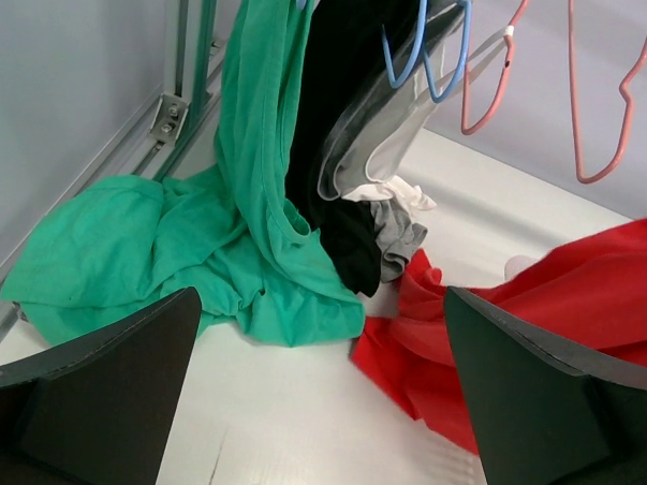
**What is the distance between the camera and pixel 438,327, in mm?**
About 381 millimetres from the camera.

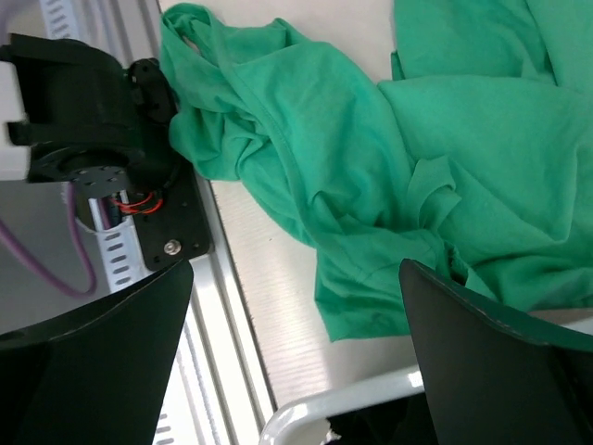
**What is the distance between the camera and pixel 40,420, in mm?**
About 66 millimetres from the camera.

